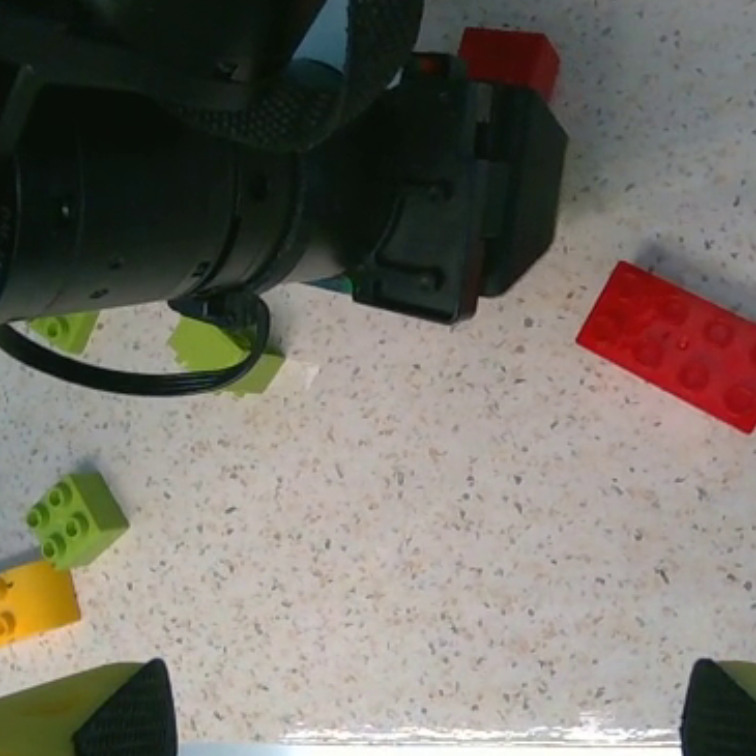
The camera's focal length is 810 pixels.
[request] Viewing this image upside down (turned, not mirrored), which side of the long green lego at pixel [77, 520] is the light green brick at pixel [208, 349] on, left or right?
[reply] left
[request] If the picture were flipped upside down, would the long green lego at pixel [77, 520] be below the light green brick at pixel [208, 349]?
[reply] no
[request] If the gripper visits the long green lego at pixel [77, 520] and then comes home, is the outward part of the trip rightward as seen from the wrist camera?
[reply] no
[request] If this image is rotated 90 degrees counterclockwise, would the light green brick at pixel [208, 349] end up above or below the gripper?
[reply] below
